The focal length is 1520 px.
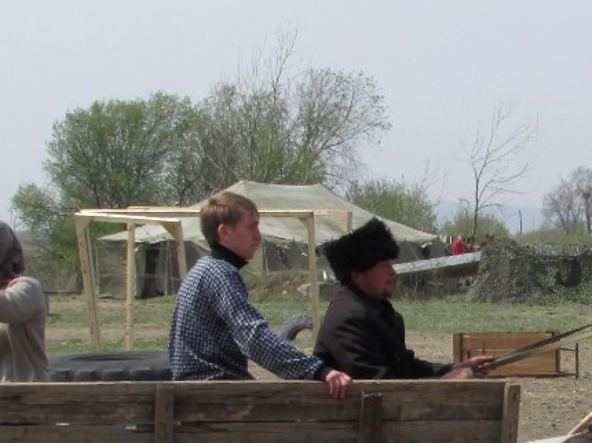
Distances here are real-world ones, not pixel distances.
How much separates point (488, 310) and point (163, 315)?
7.96 metres

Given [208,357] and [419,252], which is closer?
[208,357]

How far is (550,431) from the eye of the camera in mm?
12584

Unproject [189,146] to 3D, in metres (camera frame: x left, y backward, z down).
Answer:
(3.69, -52.73, -2.59)

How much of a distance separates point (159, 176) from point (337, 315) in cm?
4907

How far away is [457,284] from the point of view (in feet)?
133

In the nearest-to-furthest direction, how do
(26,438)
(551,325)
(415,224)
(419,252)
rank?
1. (26,438)
2. (551,325)
3. (419,252)
4. (415,224)

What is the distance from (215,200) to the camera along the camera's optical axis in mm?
5859

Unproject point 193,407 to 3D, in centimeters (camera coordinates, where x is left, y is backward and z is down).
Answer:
(36, -536, 66)

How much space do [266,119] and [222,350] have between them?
136 feet

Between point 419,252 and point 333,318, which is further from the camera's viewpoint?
point 419,252

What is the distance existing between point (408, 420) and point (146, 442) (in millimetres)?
959

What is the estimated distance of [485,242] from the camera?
40788mm

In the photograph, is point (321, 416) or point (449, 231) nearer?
point (321, 416)

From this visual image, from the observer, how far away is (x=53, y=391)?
206 inches

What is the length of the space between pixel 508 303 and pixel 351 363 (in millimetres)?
31519

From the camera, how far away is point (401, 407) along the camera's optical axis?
18.1 ft

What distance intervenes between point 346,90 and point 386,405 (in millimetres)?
46572

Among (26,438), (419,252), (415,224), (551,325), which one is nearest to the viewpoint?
(26,438)

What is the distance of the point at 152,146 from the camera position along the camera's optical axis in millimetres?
54979

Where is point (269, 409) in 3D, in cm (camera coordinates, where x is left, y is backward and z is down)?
(9, -541, 67)

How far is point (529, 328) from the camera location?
25.5 m

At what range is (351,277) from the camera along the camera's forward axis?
19.6ft
